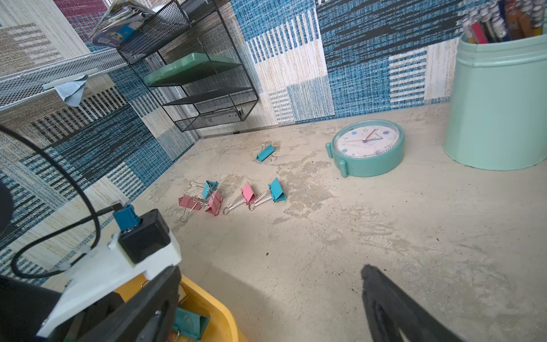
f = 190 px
- would 17 cm of forward travel leave the gripper short of the round teal clock at [365, 148]
Answer yes or no.
- yes
- Is the round teal clock at [365, 148] leftward or rightward of the gripper?
- right
- For a straight-on approach to the teal clip at [191, 323], what lateral and vertical repositioning does the gripper need first?
- 10.7 cm left / 19.8 cm down
- how far forward must the claw go to be level with the teal clip at [191, 323]
- 8.0 cm
